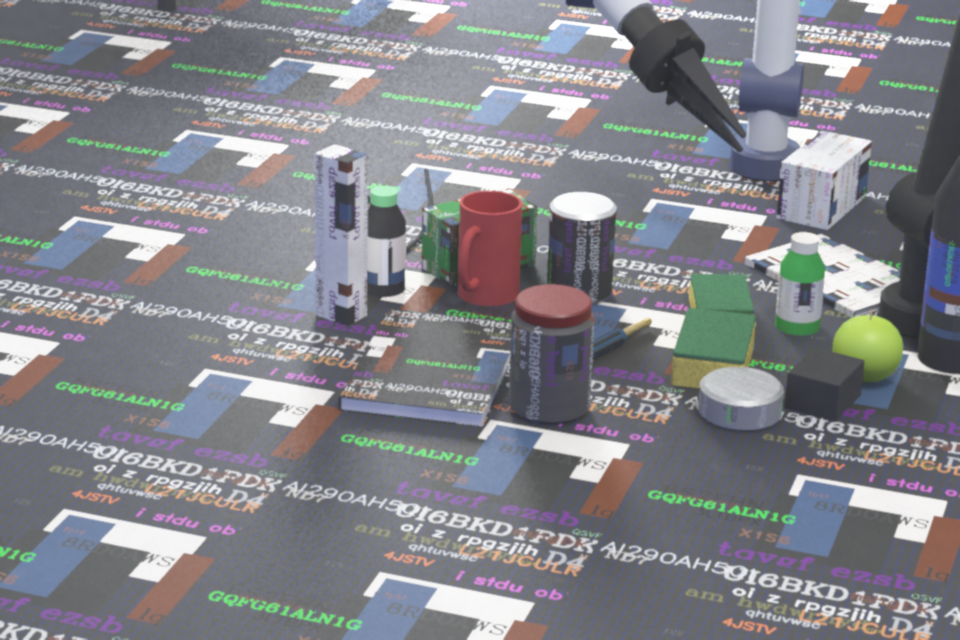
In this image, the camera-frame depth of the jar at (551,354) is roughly 2.4 metres.
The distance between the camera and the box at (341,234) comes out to 2.6 metres.
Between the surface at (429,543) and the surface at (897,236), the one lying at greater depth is the surface at (897,236).
